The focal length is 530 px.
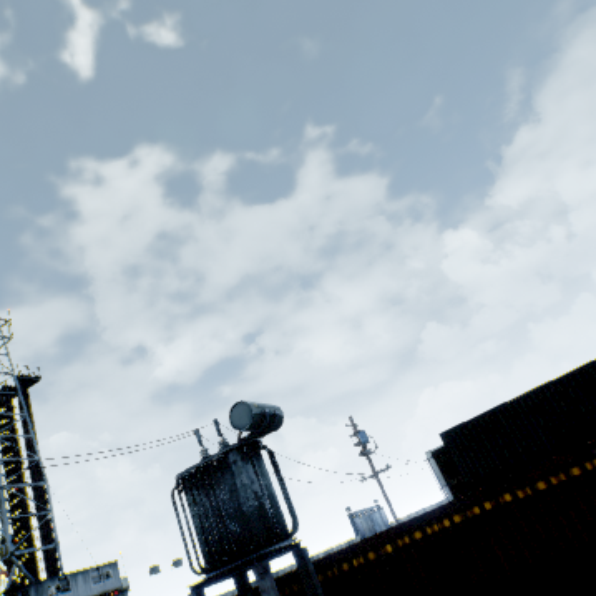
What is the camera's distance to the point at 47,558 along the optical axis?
128 feet

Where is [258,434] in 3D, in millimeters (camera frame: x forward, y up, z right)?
(14826, -3994, -1187)

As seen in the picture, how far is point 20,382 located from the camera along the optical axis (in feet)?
149

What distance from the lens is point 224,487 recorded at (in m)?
14.0

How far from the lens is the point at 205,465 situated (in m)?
14.5

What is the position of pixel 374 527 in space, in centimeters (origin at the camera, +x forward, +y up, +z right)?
(7054, -3117, 977)

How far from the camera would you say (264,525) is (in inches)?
544

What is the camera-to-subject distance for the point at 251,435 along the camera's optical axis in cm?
1487

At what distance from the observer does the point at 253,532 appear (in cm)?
1386

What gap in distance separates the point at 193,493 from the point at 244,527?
5.42 ft

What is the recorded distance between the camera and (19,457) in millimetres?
43996

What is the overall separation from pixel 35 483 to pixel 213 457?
3253 centimetres

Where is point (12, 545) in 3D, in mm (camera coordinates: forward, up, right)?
(35903, -17579, -19944)

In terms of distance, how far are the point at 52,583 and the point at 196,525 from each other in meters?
25.3

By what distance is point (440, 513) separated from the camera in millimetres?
14687
